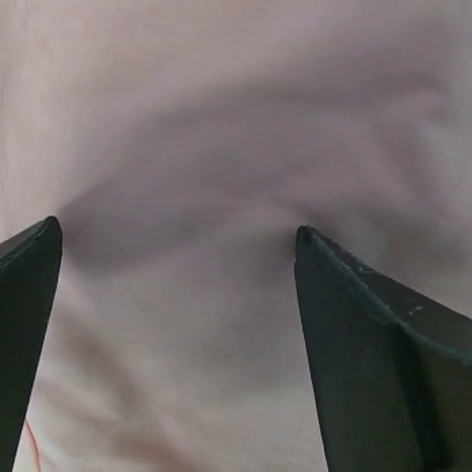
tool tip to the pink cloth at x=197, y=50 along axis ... 38 millimeters.
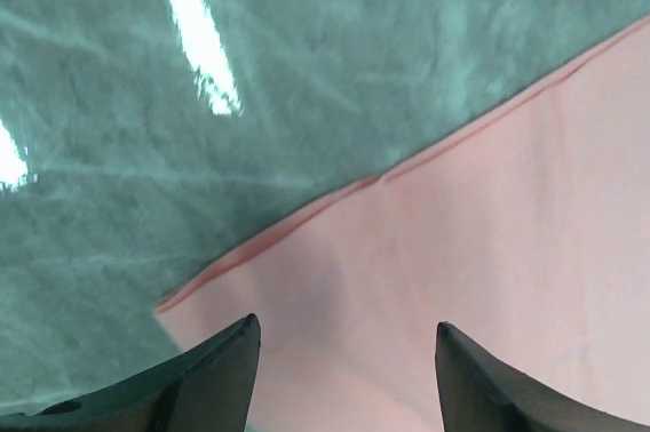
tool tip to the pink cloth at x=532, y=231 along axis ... 117 millimeters.
